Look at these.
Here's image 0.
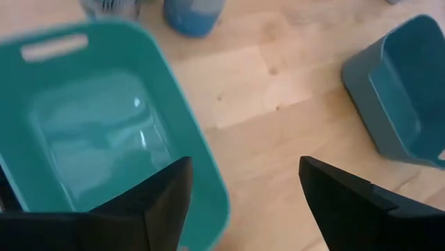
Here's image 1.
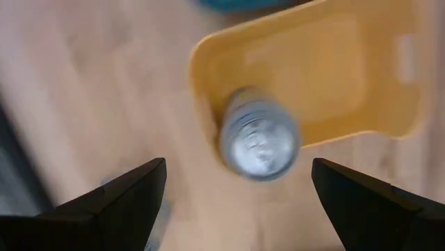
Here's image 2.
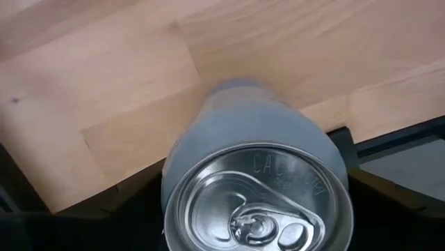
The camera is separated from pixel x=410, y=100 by 171 mm.
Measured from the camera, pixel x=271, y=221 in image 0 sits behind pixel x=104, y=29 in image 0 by 103 mm.
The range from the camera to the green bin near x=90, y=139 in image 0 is 231 mm.
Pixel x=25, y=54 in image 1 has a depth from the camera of 275 mm.
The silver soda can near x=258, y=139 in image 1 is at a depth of 171 mm.
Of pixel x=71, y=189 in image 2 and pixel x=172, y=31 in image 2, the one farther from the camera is pixel x=71, y=189 in image 2.
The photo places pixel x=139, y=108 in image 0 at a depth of 250 mm.
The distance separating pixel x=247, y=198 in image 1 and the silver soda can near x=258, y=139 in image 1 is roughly 187 mm.
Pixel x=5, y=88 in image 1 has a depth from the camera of 289 mm.
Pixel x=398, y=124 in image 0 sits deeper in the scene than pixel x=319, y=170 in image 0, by 303 mm.
